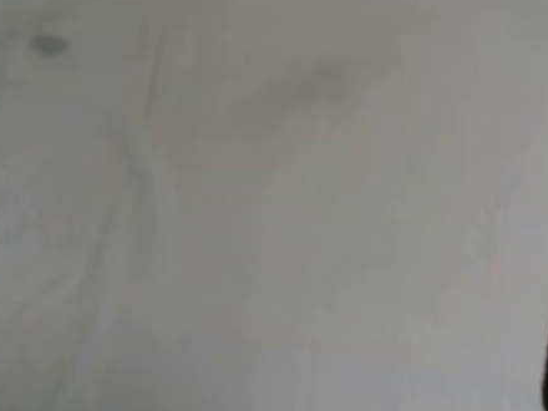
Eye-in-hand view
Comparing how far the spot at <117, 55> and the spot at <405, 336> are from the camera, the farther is the spot at <117, 55>.
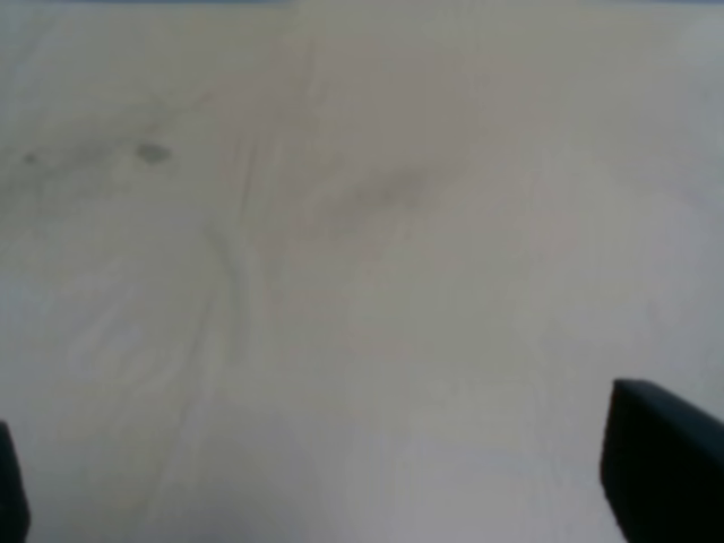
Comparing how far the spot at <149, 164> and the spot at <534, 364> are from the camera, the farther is the spot at <149, 164>.
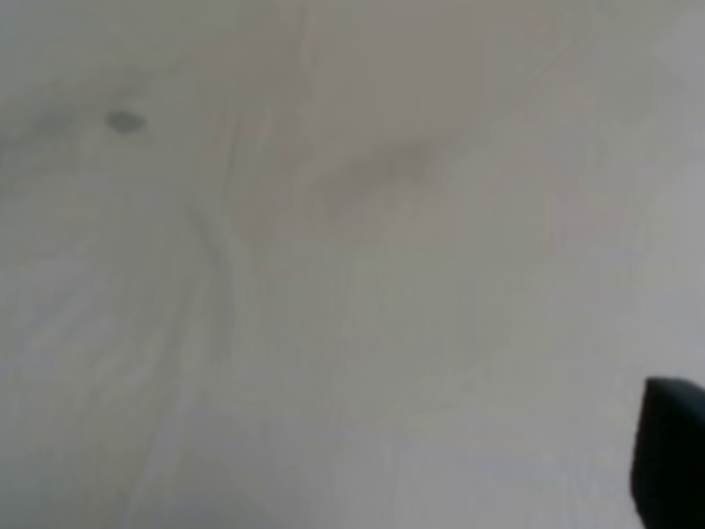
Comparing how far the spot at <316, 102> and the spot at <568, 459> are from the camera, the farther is the spot at <316, 102>.
